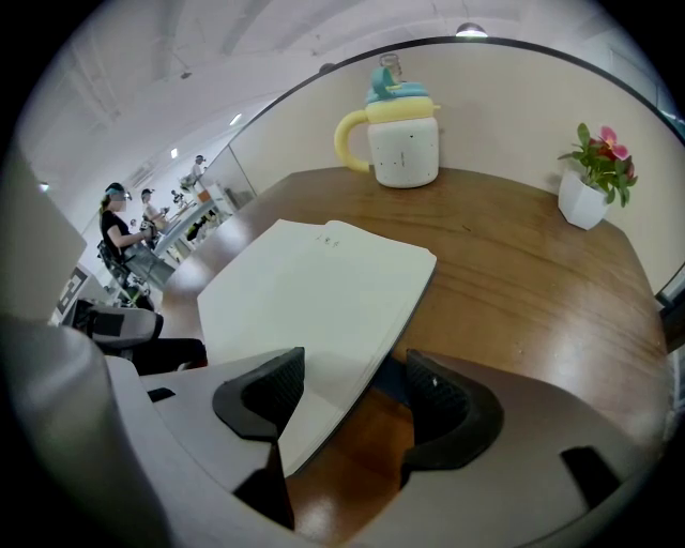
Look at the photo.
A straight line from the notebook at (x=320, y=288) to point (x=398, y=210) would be 6.1 inches long.
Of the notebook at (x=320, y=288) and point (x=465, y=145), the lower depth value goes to the notebook at (x=320, y=288).
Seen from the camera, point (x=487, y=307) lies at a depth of 4.1 inches.
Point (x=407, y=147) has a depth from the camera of 7.6 inches.
